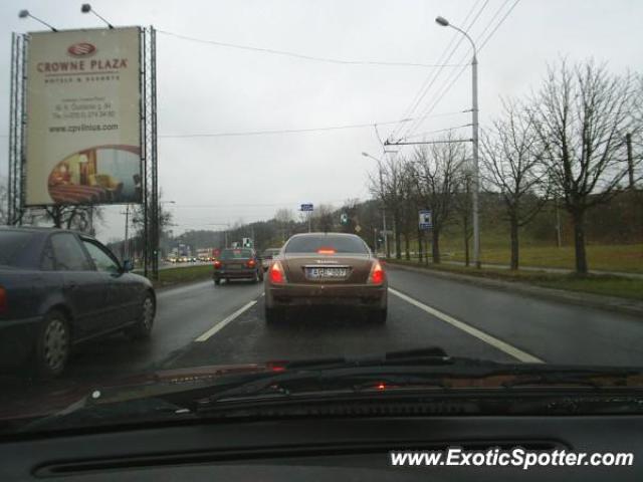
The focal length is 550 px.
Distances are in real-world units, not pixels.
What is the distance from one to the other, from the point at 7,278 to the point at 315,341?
12.5ft

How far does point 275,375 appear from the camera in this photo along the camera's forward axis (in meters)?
3.05

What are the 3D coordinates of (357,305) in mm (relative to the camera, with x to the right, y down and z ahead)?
(539, 979, 8352)

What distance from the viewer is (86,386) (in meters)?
3.33

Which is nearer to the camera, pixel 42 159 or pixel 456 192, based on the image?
pixel 42 159

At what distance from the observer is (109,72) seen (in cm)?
2081

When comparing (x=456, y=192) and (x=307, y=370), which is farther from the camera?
(x=456, y=192)

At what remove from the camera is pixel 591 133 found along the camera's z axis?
17094mm

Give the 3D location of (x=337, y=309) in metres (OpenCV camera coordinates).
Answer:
(0.30, 1.33, 10.67)

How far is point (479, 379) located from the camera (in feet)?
8.96

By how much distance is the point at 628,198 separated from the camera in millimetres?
24688

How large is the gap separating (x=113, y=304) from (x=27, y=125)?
56.7 feet

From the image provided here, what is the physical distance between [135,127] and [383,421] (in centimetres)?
2080

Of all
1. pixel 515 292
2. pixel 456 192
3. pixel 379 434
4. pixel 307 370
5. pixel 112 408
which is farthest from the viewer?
pixel 456 192

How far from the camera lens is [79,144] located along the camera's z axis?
20797mm

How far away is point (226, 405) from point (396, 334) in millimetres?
5743

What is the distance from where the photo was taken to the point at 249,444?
2082mm

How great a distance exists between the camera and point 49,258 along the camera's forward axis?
546 centimetres

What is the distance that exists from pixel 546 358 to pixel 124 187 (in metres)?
18.4

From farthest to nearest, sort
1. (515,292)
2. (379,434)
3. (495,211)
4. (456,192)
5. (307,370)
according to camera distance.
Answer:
(456,192) → (495,211) → (515,292) → (307,370) → (379,434)

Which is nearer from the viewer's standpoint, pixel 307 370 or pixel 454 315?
pixel 307 370

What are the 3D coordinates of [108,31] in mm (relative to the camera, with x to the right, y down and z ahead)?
(-8096, -7943, 20969)

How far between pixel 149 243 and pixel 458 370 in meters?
22.8
